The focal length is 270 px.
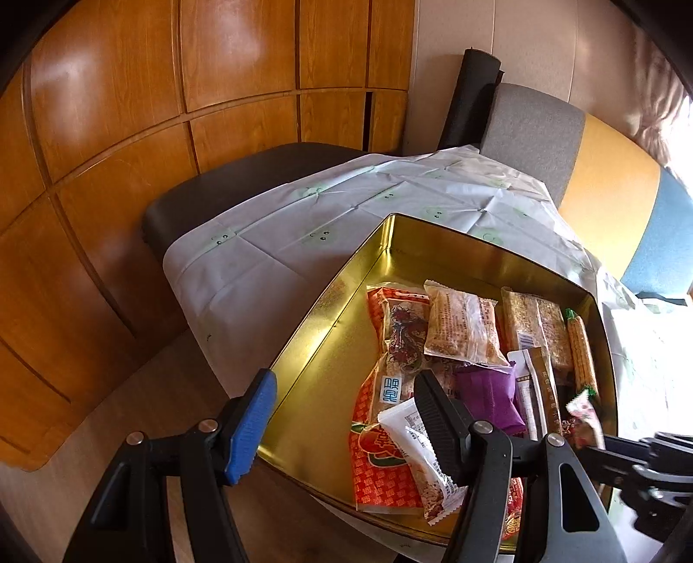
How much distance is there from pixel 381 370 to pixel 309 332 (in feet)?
0.20

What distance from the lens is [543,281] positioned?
0.804ft

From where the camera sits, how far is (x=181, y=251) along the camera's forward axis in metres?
0.33

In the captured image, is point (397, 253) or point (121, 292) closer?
point (397, 253)

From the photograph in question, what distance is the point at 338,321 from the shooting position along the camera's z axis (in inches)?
9.81

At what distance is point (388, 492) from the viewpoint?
5.54 inches

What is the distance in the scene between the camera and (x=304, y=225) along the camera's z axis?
1.201 ft

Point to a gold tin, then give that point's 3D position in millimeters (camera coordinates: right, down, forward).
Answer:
(329, 311), at (-12, 8, 230)

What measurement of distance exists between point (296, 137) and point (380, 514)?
976 millimetres

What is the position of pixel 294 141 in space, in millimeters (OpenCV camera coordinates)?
(-171, -553, 783)

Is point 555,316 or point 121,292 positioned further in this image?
point 121,292

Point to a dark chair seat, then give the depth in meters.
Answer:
(243, 182), 0.490 meters

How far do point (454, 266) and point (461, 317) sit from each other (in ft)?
0.39

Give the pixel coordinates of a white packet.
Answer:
(416, 450)

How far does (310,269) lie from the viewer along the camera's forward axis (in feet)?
0.99

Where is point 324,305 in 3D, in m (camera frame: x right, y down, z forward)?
(-0.016, 0.002, 0.212)

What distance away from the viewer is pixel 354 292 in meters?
0.27

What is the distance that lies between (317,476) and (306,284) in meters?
0.19

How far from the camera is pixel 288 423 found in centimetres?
18.3

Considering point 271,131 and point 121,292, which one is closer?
point 121,292

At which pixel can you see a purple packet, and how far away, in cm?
(487, 396), 16.1 cm
